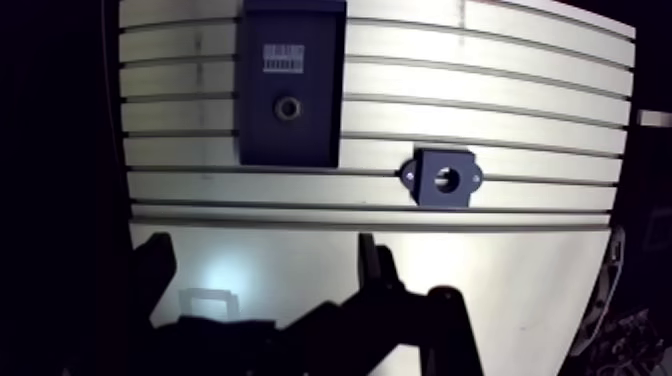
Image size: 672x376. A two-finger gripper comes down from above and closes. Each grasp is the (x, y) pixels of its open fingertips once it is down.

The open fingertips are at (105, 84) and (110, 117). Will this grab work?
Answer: No

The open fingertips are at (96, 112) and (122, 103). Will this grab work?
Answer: No

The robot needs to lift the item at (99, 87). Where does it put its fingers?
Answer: [[104, 55], [113, 116]]

